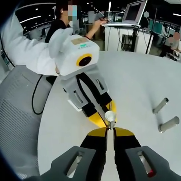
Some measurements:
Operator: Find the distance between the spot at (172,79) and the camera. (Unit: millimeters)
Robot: The distance between the lens and the spot at (172,79) is 225 millimeters.
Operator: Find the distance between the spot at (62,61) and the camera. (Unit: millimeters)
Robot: The distance between the lens and the spot at (62,61) is 108 millimeters.
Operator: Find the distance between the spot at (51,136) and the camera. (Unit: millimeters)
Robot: The distance between the lens and the spot at (51,136) is 172 millimeters.
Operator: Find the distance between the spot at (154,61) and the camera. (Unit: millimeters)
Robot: The distance between the lens and the spot at (154,61) is 323 millimeters.
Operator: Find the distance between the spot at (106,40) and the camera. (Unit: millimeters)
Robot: The distance between the lens and the spot at (106,40) is 1634 millimeters.
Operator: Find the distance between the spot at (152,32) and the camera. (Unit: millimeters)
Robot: The distance between the lens and the spot at (152,32) is 884 millimeters.
